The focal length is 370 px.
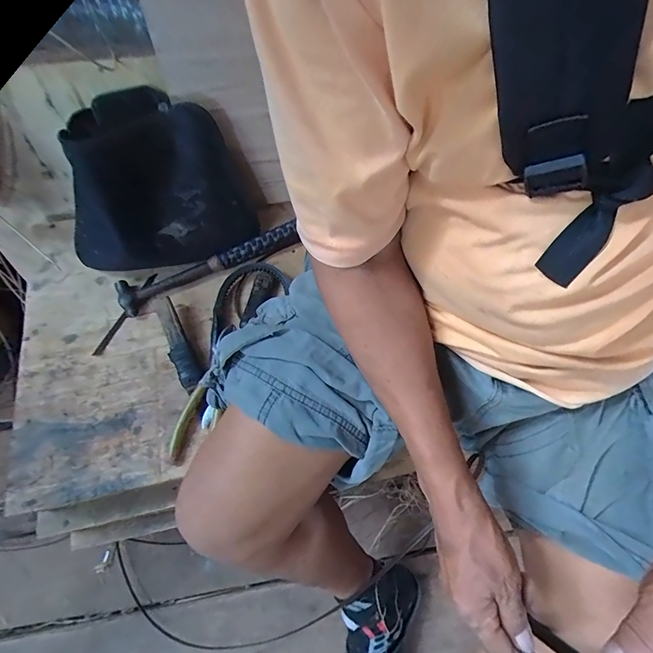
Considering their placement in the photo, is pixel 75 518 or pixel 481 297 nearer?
pixel 481 297

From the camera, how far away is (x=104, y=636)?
0.604 meters

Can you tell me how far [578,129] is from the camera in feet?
0.594

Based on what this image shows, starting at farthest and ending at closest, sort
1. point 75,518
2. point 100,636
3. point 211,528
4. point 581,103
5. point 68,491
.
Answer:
point 100,636 → point 75,518 → point 68,491 → point 211,528 → point 581,103

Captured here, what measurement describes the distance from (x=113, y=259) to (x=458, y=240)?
42.1cm

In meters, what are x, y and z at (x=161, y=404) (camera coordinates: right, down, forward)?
(-0.200, 0.094, 0.453)

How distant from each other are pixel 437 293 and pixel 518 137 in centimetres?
13.2

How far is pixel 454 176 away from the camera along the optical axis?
0.223m

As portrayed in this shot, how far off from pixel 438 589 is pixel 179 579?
446 mm

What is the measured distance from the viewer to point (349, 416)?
35.1 cm

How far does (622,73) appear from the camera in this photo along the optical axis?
157 millimetres

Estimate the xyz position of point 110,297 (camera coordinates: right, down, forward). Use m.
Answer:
(-0.294, -0.040, 0.507)

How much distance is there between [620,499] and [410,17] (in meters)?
0.412

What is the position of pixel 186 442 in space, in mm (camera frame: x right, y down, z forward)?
(-163, 135, 432)

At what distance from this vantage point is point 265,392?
342 millimetres

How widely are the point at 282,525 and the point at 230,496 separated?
0.063 meters

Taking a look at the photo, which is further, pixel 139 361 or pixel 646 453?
pixel 139 361

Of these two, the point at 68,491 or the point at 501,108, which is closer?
the point at 501,108

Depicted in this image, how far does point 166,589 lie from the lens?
0.643 metres

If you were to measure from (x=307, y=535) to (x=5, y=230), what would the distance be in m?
0.624

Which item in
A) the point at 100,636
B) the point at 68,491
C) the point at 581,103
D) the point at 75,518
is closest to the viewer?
the point at 581,103

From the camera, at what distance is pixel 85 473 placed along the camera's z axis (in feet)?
1.383

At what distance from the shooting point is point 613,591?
34.0 cm
